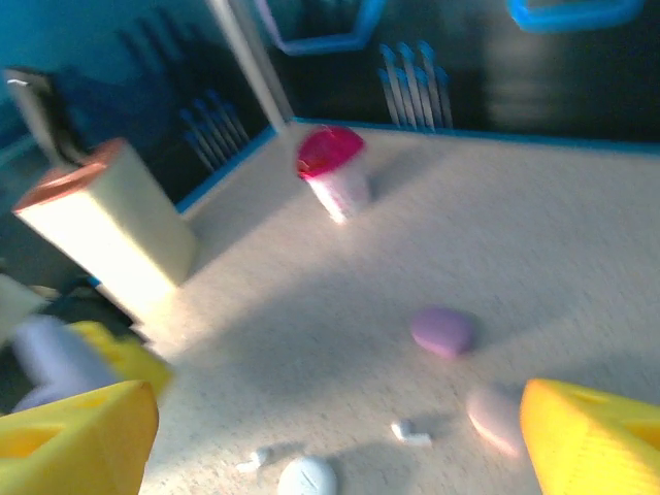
sensor-to-spot at pixel (584,92) distance: 49.7 centimeters
point-to-point distance the spot at pixel (584,92)–the wireless bluetooth earbuds located at (413,434): 45.8 centimeters
the wireless bluetooth earbuds located at (413,434) depth estimate: 34.1 centimeters
farther from viewpoint the spot at pixel (284,76) vs the spot at pixel (438,356): the spot at pixel (284,76)
camera-to-spot at pixel (373,74) distance: 70.0 centimeters
camera-to-spot at pixel (523,196) distance: 48.9 centimeters
